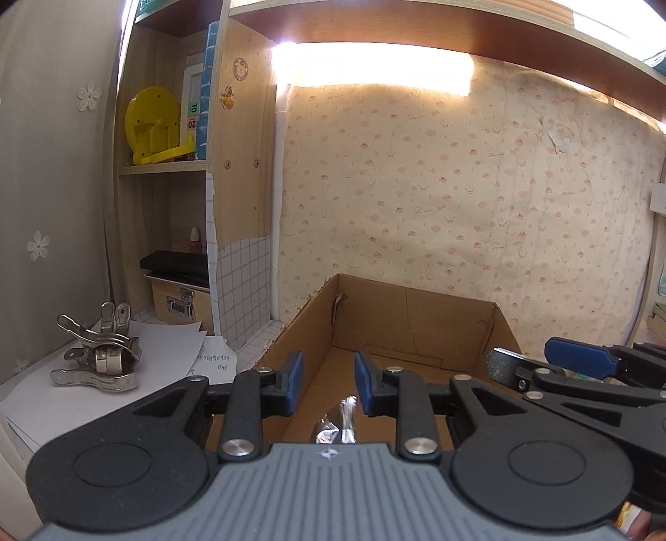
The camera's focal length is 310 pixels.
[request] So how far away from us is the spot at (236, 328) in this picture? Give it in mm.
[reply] 418 mm
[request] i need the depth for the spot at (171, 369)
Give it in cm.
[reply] 36 cm
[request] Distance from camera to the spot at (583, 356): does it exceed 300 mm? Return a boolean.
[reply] false
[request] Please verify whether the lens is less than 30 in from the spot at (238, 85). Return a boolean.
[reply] true
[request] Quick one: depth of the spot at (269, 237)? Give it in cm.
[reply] 46 cm
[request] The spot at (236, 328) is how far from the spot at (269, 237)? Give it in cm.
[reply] 15 cm
